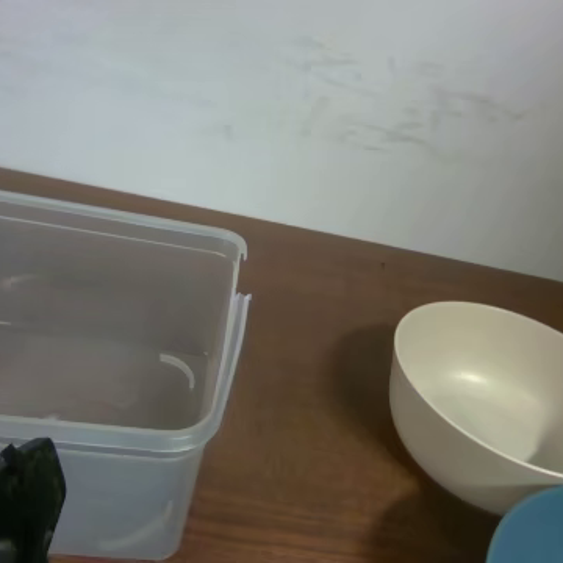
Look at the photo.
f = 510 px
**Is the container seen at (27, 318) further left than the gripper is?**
Yes.

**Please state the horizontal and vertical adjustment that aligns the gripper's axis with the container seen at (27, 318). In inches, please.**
7.9 in left, then 4.0 in down.

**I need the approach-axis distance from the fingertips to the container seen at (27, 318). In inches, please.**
Roughly 9.5 in.

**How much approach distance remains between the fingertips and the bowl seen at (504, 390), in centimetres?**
Roughly 26.0 cm.

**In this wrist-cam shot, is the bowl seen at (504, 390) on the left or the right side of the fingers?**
Right.

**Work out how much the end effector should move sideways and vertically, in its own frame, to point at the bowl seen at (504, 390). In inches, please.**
6.1 in right, then 6.9 in down.

